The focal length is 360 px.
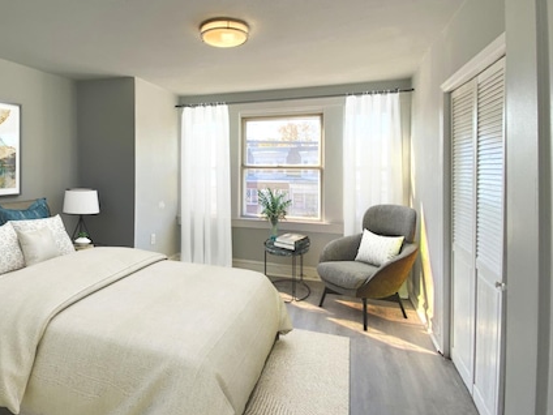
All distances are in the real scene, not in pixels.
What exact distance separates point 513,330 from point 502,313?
122cm

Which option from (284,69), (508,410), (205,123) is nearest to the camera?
(508,410)

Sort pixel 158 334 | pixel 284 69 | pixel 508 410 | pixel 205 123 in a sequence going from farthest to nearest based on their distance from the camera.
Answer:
pixel 205 123
pixel 284 69
pixel 158 334
pixel 508 410

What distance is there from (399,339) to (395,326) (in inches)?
10.7

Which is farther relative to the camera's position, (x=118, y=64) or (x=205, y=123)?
(x=205, y=123)

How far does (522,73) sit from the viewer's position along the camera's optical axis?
80 cm

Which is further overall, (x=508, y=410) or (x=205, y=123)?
(x=205, y=123)

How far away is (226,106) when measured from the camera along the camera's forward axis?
4650 mm

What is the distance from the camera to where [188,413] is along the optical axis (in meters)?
1.56

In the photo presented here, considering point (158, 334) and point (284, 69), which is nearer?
point (158, 334)

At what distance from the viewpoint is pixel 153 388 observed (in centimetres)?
162

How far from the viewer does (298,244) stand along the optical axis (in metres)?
4.17

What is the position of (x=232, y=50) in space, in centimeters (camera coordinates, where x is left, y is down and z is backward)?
(38, -135, -295)

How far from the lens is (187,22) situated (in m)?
2.30

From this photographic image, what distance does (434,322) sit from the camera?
330 cm

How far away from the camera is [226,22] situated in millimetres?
2247

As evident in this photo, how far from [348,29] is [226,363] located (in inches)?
91.1

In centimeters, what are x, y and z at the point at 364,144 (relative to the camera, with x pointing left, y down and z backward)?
(-97, -75, -431)

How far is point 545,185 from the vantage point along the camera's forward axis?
2.38 feet

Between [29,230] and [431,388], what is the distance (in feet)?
10.3

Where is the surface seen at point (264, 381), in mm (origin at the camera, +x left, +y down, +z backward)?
(114, 1158, -2621)

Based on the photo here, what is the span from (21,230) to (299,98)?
3317 millimetres

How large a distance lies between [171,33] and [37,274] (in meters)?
1.91
